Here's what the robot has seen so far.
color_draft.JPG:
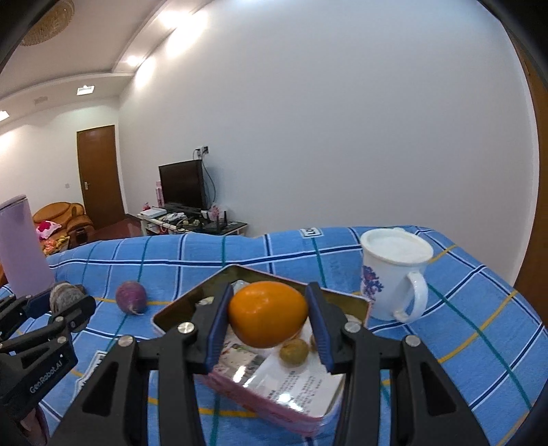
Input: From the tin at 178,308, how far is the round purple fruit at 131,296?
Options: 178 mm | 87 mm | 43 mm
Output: 87 mm
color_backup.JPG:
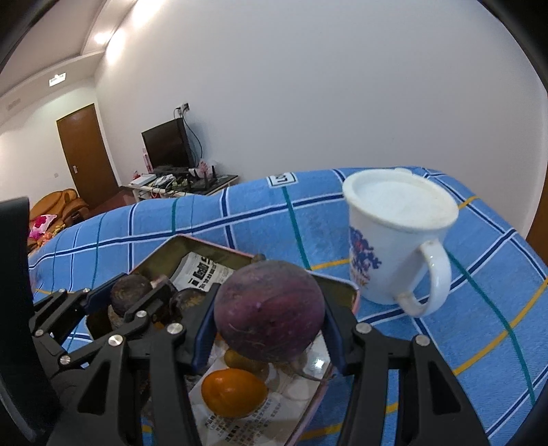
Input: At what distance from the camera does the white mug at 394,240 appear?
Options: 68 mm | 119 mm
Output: 119 mm
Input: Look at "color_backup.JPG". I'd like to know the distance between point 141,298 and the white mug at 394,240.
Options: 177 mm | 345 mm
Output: 177 mm
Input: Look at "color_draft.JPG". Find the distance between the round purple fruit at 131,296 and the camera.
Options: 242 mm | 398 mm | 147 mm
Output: 242 mm
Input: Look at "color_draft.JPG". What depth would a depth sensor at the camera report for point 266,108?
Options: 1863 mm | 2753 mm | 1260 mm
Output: 1260 mm
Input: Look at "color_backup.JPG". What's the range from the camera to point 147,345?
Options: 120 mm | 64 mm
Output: 64 mm
